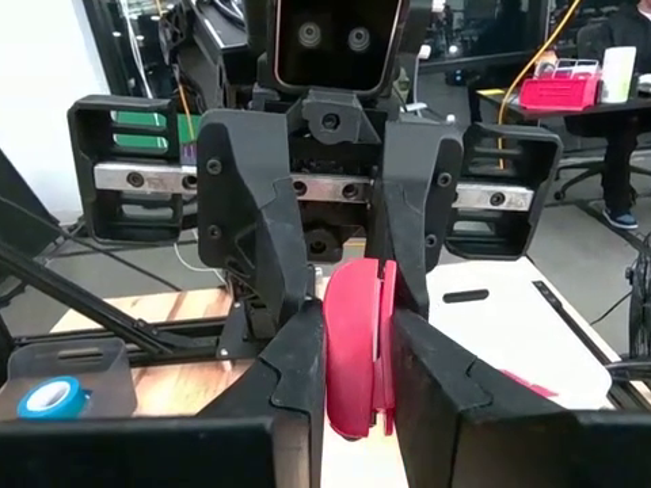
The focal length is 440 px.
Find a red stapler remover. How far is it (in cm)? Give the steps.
Location: (358, 296)
Opposite edges: (357, 438), (360, 259)
Apparent size = √((360 − 357)² + (438 − 259)²) = 179 px
Real size ≈ 4.0 cm
Distance = focal length × real size ÷ apparent size = 440 × 4.0 ÷ 179 = 9.8 cm
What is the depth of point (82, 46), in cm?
310.1
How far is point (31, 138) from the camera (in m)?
3.03
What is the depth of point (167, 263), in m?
2.69
